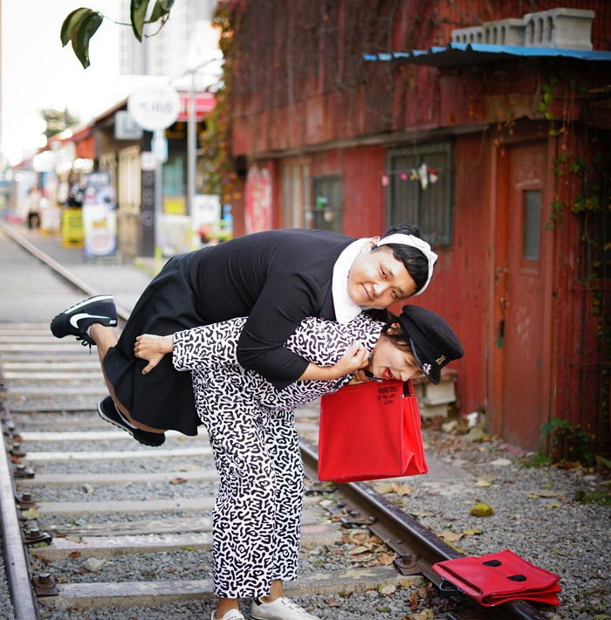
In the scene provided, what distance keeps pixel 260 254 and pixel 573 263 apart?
4086mm

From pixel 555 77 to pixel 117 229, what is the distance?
87.9 ft

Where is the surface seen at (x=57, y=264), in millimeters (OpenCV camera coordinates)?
(-6124, -1130, 24516)

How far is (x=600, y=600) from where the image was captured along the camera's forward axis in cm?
459

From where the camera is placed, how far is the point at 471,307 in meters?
8.52

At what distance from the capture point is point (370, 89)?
398 inches

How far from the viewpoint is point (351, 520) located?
18.4 ft

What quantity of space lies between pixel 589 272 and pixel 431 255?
3901mm

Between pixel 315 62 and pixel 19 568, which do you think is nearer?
pixel 19 568

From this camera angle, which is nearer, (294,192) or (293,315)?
(293,315)

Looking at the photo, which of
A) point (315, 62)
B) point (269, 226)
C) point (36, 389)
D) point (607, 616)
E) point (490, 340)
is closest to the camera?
point (607, 616)

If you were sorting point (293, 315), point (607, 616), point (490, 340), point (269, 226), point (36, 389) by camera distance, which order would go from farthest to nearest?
point (269, 226) → point (36, 389) → point (490, 340) → point (607, 616) → point (293, 315)

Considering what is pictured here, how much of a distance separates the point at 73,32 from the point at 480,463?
4.69 meters

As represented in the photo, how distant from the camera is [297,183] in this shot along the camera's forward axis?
13.6 m

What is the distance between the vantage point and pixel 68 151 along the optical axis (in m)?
40.2

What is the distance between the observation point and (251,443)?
3869 mm

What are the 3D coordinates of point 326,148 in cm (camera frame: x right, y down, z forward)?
(25, -194, 1192)

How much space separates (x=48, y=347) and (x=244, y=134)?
192 inches

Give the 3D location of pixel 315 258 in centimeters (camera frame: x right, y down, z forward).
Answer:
(4, -18, 360)

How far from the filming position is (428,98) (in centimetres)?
873

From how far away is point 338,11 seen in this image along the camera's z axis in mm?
10883

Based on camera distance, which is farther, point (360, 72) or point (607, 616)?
point (360, 72)

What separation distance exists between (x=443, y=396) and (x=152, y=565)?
4146 millimetres
